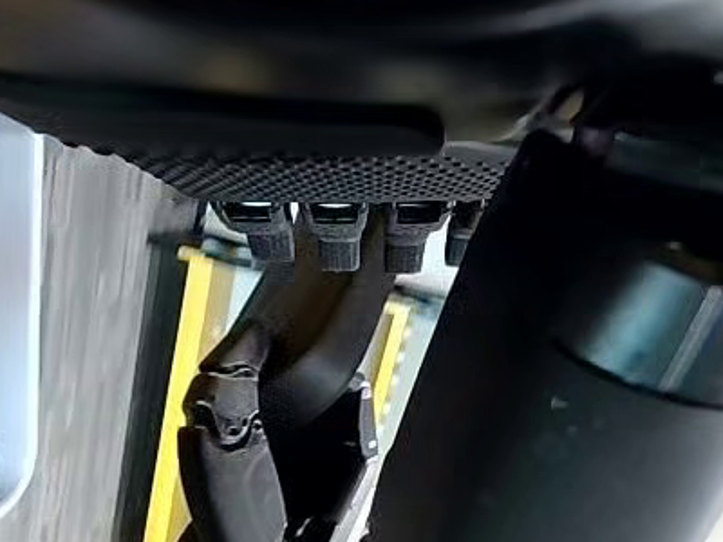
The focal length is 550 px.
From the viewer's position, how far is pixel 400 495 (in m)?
0.077

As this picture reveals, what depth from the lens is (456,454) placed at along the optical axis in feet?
0.219

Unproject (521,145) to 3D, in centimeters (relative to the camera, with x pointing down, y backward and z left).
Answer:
(-1.4, -6.1, -1.8)

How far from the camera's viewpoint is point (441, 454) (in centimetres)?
6.9

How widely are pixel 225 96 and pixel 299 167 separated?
3.3 cm

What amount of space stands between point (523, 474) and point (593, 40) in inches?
1.75

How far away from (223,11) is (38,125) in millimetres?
28

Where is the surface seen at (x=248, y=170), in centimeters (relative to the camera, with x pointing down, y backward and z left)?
(-1.6, -9.0, 1.8)

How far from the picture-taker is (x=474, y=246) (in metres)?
0.067

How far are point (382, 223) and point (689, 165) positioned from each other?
0.105m

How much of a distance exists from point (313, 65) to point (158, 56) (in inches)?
0.53

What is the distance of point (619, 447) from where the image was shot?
58 millimetres

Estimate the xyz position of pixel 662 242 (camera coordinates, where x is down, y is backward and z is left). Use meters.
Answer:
(-0.003, -0.051, -0.028)

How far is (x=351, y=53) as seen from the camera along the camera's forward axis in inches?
1.96

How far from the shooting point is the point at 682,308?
0.163 ft

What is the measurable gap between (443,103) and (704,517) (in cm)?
5.7

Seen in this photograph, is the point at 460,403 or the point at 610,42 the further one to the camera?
the point at 460,403

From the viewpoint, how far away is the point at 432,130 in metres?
0.058

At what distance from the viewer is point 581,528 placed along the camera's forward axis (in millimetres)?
62
